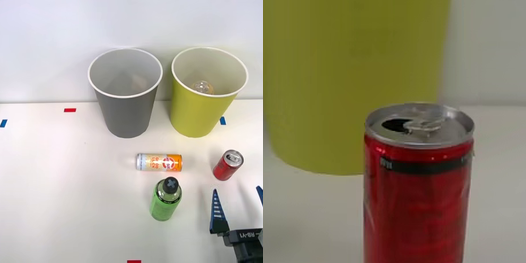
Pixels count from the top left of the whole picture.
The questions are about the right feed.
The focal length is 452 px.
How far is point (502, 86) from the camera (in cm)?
53.6
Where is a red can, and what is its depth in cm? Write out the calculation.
Position in the image: (418, 213)
Opposite edges: (363, 212), (467, 214)
Size in pixels = sqrt((467 - 363)^2 + (214 - 212)^2) = 104 px
Actual size ≈ 5.1 cm
Depth = focal length * actual size / size in pixels = 452 * 5.1 / 104 = 22.2 cm
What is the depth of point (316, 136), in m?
0.37
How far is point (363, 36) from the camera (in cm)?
33.6
